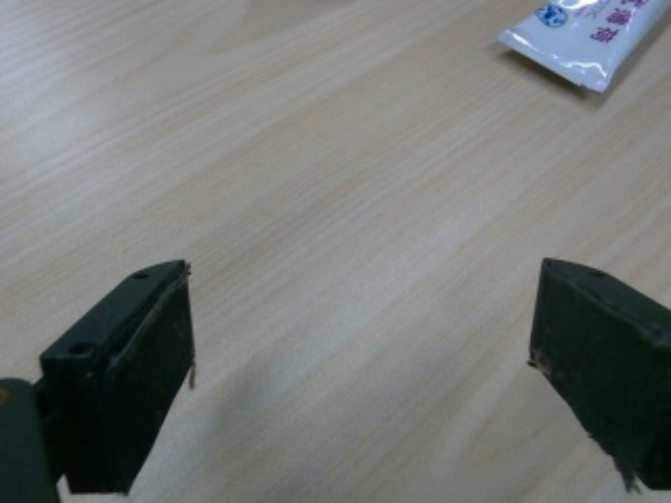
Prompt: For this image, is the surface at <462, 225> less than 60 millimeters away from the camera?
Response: No

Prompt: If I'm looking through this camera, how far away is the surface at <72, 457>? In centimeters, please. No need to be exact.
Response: About 6 centimeters from the camera.

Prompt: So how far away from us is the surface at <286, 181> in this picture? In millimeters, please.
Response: Its depth is about 156 millimeters.

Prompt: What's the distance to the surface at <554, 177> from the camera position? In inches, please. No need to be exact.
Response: I'd estimate 6 inches.

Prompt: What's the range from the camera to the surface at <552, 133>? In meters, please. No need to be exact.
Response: It's roughly 0.17 meters from the lens.

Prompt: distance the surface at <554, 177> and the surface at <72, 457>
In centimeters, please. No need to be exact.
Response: It comes to 16 centimeters.

